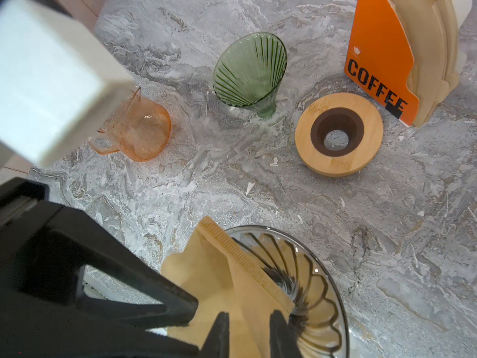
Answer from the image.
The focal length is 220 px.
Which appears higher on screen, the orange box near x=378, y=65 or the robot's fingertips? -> the orange box near x=378, y=65
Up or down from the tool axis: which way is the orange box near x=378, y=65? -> up
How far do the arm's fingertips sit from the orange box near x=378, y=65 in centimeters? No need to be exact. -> 28 cm
